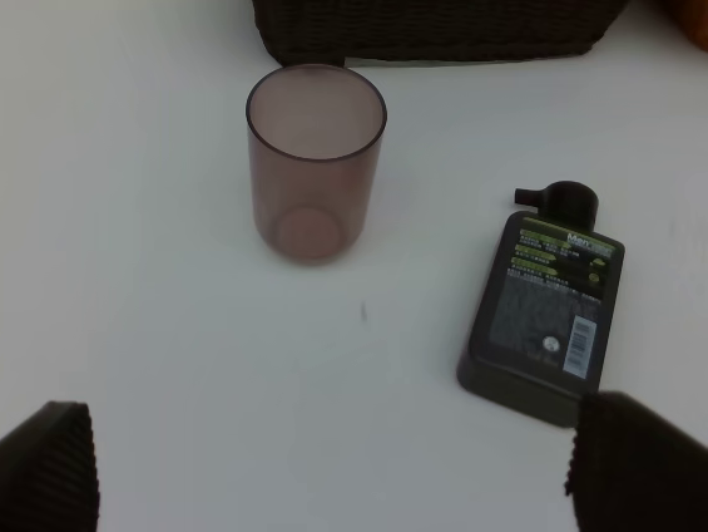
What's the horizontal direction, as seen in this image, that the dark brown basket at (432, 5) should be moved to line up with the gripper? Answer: left
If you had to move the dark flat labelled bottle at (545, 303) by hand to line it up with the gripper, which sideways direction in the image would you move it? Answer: left
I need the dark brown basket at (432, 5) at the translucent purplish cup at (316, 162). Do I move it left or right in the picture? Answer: left
